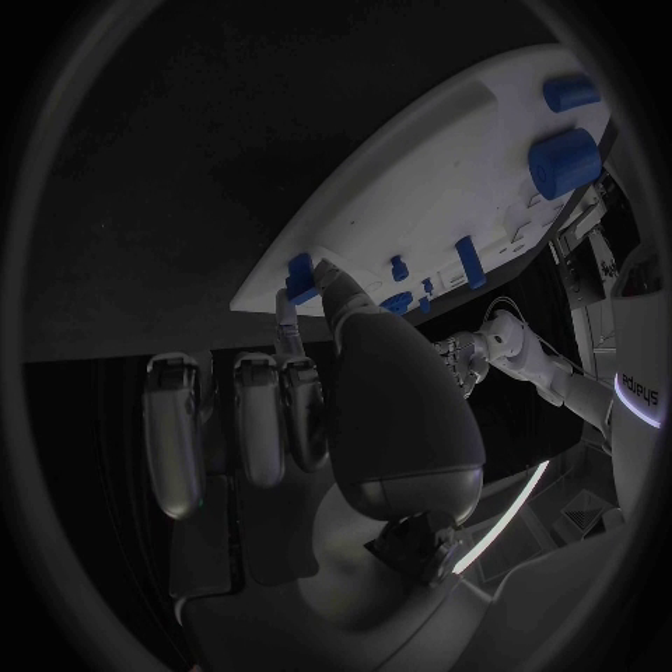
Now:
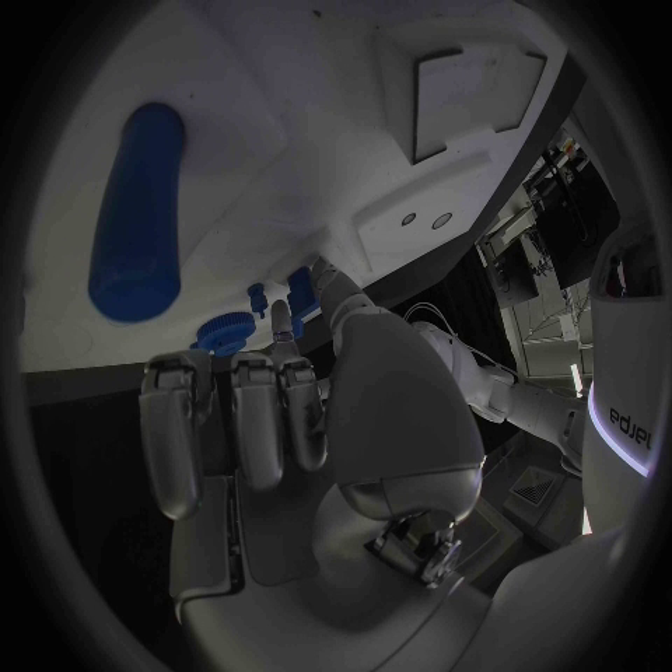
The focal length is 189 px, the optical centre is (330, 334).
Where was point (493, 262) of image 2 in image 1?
[565, 260]
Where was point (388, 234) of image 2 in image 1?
[492, 257]
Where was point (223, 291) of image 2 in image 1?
[415, 280]
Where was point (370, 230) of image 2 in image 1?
[485, 256]
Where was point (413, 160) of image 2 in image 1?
[511, 241]
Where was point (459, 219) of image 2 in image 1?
[529, 244]
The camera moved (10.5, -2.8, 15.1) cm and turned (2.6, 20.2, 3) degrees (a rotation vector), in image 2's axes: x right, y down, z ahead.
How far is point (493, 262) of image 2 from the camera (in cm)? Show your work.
Match in image 1: (565, 260)
Lens distortion: too large to triangulate
Estimated depth ~ 104.1 cm
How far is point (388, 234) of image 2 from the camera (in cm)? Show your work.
Match in image 1: (492, 257)
Lens distortion: too large to triangulate
Estimated depth ~ 14.3 cm
